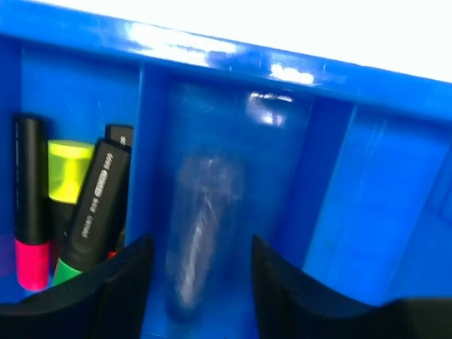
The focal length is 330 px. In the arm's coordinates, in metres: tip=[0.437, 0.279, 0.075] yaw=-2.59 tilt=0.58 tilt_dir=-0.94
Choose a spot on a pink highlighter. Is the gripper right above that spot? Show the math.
Pink highlighter: pixel (30, 176)
Spot straight below the gripper: (206, 221)
Gap right in the image: about -0.097 m
Gap up in the image: about 0.021 m
Image right, in the arm's axes = (cos(yaw), sin(yaw)) = (cos(-2.59), sin(-2.59)) = (-0.852, -0.524)
Image up, in the arm's axes = (-sin(yaw), cos(yaw)) = (0.524, -0.852)
Move = gap right * image right + gap up * image up = -0.097 * (-0.852, -0.524) + 0.021 * (0.524, -0.852) = (0.094, 0.033) m
Goal = tip + move = (0.437, 0.279) + (0.094, 0.033) = (0.531, 0.312) m
Distance to move = sqrt(0.094^2 + 0.033^2) = 0.100 m
Lined up (within 0.02 m)? 0.100 >= 0.02, so no
